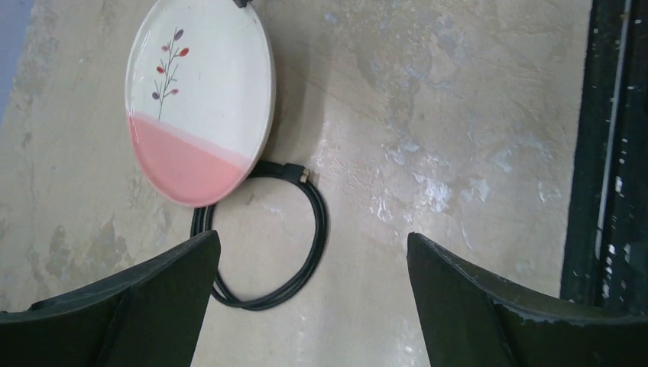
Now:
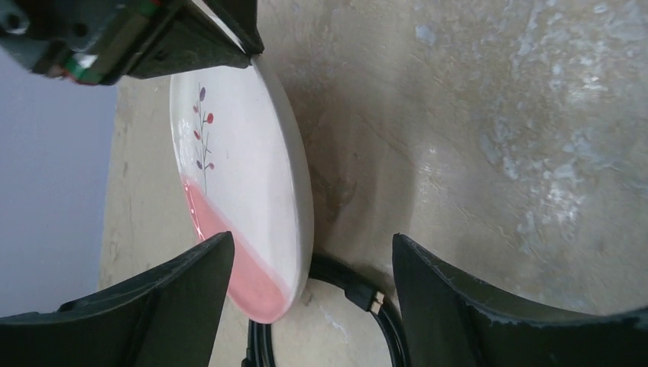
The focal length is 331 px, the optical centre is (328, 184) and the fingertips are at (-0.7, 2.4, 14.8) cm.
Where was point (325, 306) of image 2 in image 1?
[264, 200]
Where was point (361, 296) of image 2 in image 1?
[292, 172]
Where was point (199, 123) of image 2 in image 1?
[168, 59]
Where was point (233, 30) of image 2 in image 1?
out of view
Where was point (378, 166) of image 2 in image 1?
[303, 96]
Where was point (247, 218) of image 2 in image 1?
[212, 121]
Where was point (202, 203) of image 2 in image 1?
[151, 131]
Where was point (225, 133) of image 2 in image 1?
[200, 60]
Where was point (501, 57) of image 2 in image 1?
[372, 30]
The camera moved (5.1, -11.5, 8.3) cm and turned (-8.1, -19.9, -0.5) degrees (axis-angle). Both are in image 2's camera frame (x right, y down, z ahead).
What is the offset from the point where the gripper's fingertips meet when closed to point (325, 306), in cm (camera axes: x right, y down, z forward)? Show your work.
Same point in image 1: (264, 200)
Lens distortion: small
Without the rotation = (264, 200) rotated by (8.1, 19.9, 0.5) degrees = (380, 153)
Shift in y = 153 - 306 = -153 px
Pixels from centre = 153 - 184 = -31 px
Depth = (focal length * move down - pixels from centre * move ahead) / shift = (331 * (-11.5) - (-31) * 8.3) / (-153) = (-3806.5 - (-257.3)) / (-153) = -3549.2 / (-153) = 23.2 cm
Right of the camera = (x - centre x) * depth / focal length = (325 - 328) * 23.2 / 331 = -0.2 cm
Down from the camera = (y - centre y) * depth / focal length = (306 - 184) * 23.2 / 331 = 8.6 cm
From the fingertips = (right, down, depth) - fingertips = (-0.2, 8.6, 23.2) - (-0.7, 2.4, 14.8) = (0.5, 6.2, 8.4) cm
Between the fingers? no
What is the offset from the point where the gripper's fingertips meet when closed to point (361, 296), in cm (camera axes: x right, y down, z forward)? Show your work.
Same point in image 1: (292, 172)
Lens distortion: small
Without the rotation = (292, 172) rotated by (8.1, 19.9, 0.5) degrees = (410, 123)
Shift in y = 123 - 296 = -173 px
Pixels from centre = 123 - 184 = -61 px
Depth = (focal length * move down - pixels from centre * move ahead) / shift = (331 * (-11.5) - (-61) * 8.3) / (-173) = (-3806.5 - (-506.3)) / (-173) = -3300.2 / (-173) = 19.1 cm
Right of the camera = (x - centre x) * depth / focal length = (361 - 328) * 19.1 / 331 = 1.9 cm
Down from the camera = (y - centre y) * depth / focal length = (296 - 184) * 19.1 / 331 = 6.5 cm
From the fingertips = (right, down, depth) - fingertips = (1.9, 6.5, 19.1) - (-0.7, 2.4, 14.8) = (2.6, 4.1, 4.3) cm
Between the fingers? no
